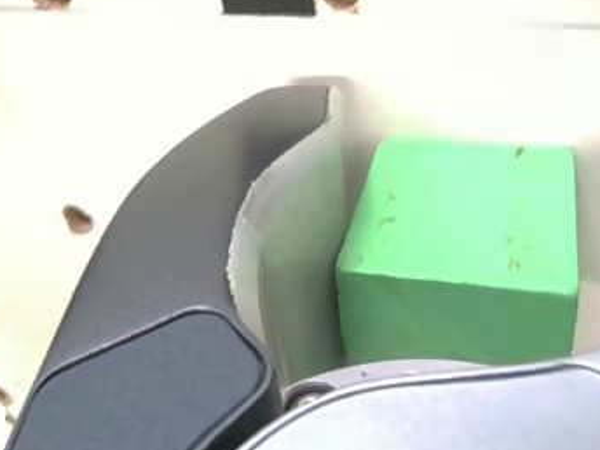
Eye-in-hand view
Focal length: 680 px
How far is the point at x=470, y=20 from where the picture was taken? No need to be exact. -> 12 centimetres
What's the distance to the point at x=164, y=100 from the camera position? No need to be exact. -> 16 centimetres
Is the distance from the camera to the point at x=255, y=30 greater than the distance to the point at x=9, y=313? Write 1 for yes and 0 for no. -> 0
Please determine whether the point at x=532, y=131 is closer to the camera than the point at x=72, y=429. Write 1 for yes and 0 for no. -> 0
